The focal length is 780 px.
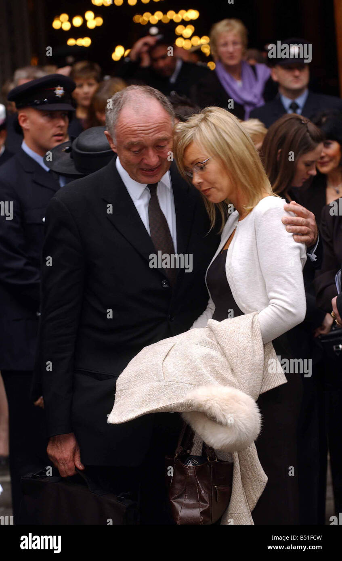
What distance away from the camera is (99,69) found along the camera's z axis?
666cm

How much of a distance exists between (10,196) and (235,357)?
1.92 metres

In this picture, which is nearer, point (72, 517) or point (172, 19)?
point (72, 517)

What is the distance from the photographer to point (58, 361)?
316cm

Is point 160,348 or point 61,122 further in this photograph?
point 61,122

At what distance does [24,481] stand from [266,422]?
3.39 ft

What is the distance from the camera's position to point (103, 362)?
3191mm

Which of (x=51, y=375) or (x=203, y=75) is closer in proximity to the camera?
(x=51, y=375)

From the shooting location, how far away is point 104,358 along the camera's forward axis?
320 cm

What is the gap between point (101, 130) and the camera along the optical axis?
12.9 ft

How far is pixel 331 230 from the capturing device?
392 centimetres

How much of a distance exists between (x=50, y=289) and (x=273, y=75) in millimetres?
3445

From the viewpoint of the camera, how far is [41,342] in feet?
10.6

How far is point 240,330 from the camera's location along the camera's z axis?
112 inches

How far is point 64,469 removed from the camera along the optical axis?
317cm

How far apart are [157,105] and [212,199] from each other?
466 millimetres

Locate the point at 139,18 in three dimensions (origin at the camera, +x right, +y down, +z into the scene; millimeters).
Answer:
(-447, -3762, 11219)

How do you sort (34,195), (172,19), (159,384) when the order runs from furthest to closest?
(172,19), (34,195), (159,384)

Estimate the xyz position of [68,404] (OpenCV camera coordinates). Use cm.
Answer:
(-41, 50, 316)

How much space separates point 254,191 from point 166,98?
25.2 inches

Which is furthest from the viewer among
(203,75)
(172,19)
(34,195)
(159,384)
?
(172,19)

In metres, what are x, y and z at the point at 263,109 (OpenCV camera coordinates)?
(0.68, -1.27, 5.77)

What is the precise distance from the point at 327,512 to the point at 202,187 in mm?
2670
